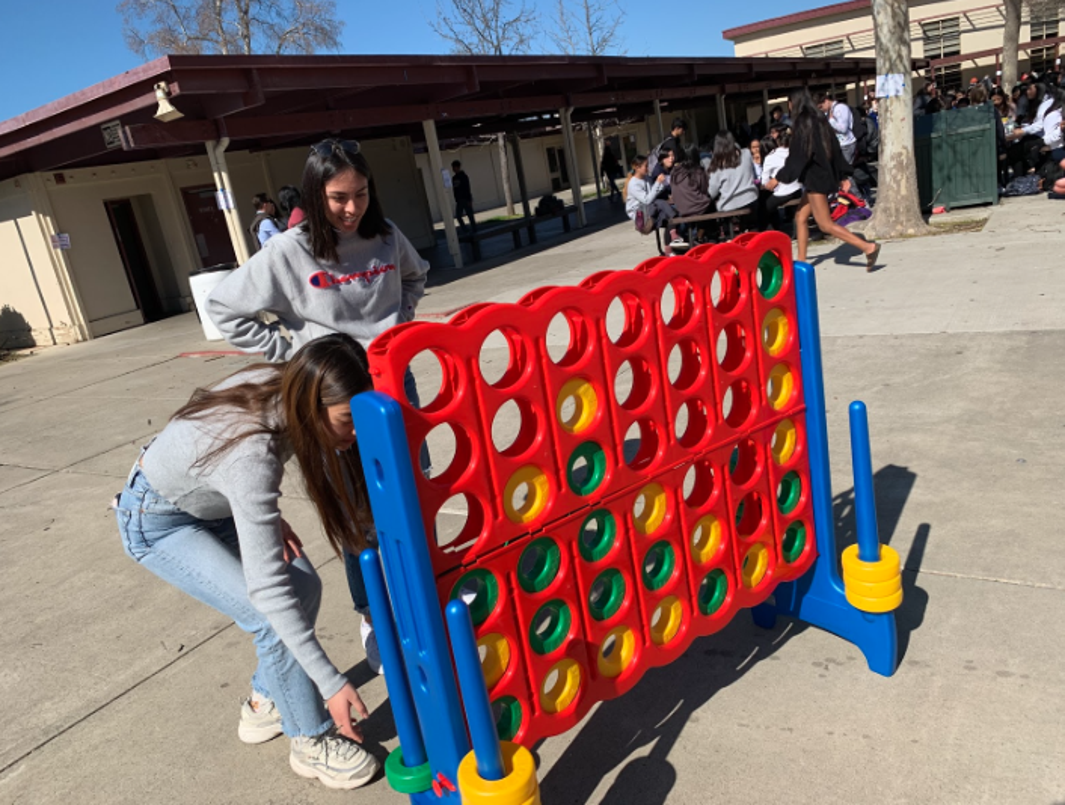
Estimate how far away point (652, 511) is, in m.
2.350
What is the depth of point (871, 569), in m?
2.512
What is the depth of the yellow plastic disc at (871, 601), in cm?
246.1
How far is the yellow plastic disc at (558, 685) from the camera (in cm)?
216.4
